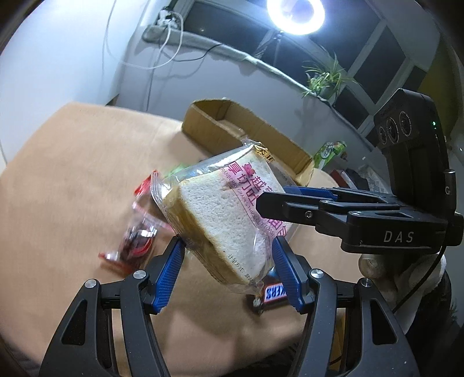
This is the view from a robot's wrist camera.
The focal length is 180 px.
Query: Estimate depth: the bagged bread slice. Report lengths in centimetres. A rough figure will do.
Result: 10
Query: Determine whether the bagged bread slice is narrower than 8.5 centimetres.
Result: yes
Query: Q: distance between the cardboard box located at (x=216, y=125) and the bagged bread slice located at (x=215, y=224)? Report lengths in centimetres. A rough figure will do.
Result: 22
